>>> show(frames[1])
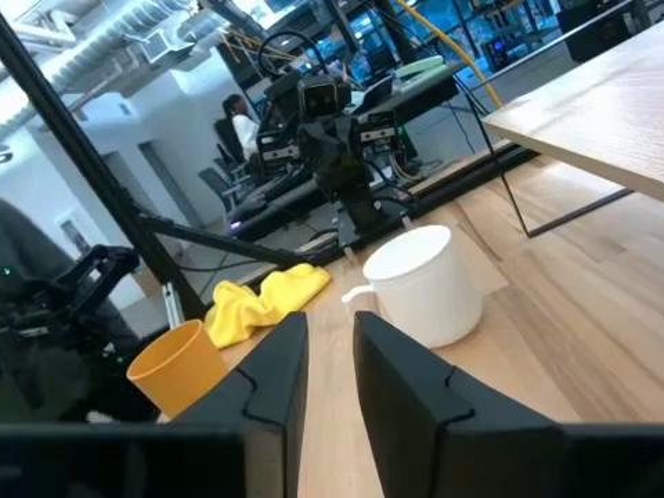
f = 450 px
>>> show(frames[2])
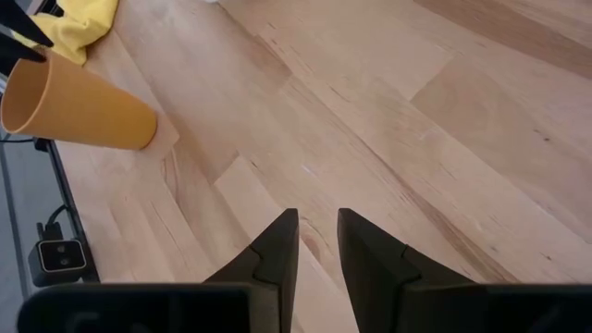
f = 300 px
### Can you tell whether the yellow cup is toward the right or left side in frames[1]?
left

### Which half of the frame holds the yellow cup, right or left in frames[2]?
left

